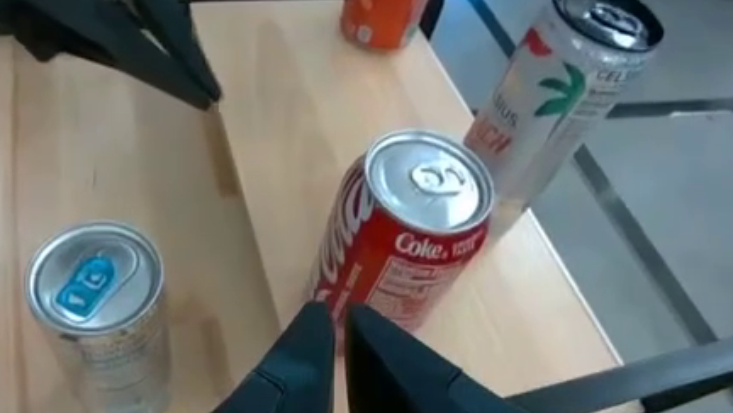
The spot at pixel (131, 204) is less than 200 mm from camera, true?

No.

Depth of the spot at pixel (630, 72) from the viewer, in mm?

276 mm.

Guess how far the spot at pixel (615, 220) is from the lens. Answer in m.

1.71 m.

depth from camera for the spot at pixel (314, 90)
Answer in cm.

43 cm.

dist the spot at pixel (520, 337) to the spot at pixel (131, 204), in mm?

274 mm.

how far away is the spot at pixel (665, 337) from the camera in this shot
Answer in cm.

150 cm.

